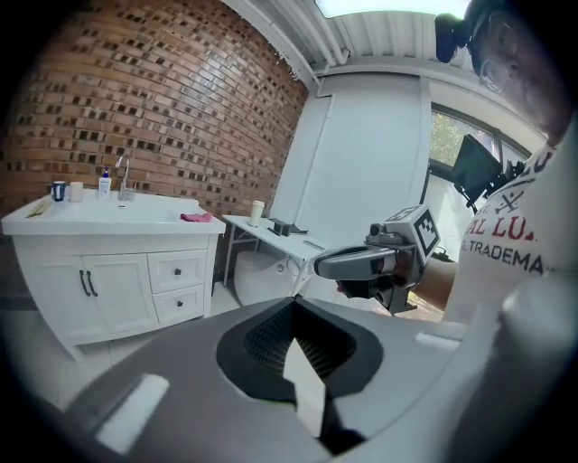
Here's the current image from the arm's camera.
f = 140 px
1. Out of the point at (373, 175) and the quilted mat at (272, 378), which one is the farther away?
Not in the image
